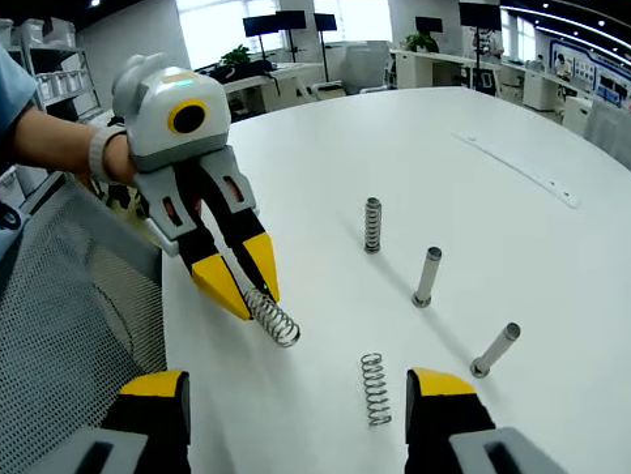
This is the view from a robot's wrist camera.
Range to the point at column 533, row 259?
Answer: 243mm
The point at column 299, row 112 or the point at column 387, row 21: which one is farther away from the camera?
Answer: the point at column 387, row 21
What's the straight distance from the point at column 299, row 112 over to the point at column 92, row 353?
Answer: 739mm
How long would a straight line from the point at column 293, row 55 to the point at column 533, row 259 be?
Answer: 4663mm
Where along the depth axis is the point at column 293, row 55, counting from the camera?
Answer: 3778mm
Depth estimate for the point at column 217, row 18, please.
Answer: 3150mm
Estimate the extra distance from the camera to the point at column 92, row 353 compared with the point at column 208, row 89.
Answer: 26mm
